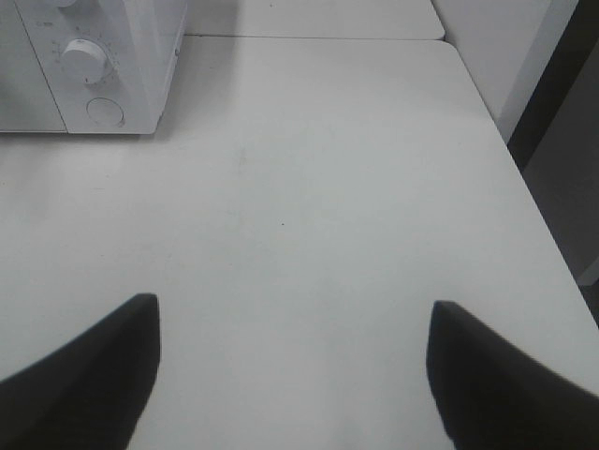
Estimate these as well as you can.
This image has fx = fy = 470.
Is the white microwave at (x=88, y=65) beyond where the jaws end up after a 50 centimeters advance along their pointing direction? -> nope
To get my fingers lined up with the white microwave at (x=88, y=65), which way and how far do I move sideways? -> 182 millimeters left
